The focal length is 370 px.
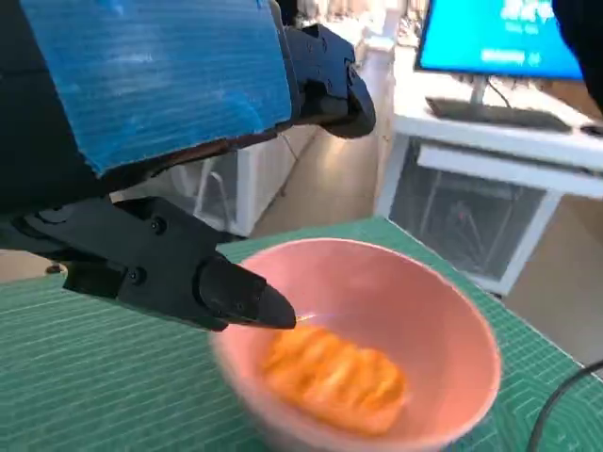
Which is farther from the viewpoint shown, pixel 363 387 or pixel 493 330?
pixel 493 330

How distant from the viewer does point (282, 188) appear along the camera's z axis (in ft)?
6.29

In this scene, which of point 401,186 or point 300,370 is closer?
point 300,370

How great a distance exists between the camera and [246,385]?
0.20m

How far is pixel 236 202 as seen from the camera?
5.048ft

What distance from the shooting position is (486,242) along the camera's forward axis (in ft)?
4.07

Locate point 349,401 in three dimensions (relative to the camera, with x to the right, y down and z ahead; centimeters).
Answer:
(3.0, 10.7, 22.7)

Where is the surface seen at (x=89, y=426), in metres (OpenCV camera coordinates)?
(-0.153, 0.143, 0.265)

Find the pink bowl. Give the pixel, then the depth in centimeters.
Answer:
(452, 330), 29.2 centimeters

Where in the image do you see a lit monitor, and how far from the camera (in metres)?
[495, 37], 0.889 metres

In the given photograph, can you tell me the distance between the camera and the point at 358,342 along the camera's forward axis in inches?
13.41

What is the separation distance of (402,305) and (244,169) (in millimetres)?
1207

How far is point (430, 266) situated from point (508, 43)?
0.73 m

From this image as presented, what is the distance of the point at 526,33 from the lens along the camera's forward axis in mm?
879

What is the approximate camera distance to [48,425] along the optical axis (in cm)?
26.2

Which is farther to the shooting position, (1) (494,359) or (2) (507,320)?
(2) (507,320)

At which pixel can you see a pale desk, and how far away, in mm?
[509, 142], 913 mm

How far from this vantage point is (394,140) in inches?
43.57

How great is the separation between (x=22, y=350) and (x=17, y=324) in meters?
0.04

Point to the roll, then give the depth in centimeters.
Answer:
(335, 376), 23.8 centimeters

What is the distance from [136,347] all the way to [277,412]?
19.5 centimetres
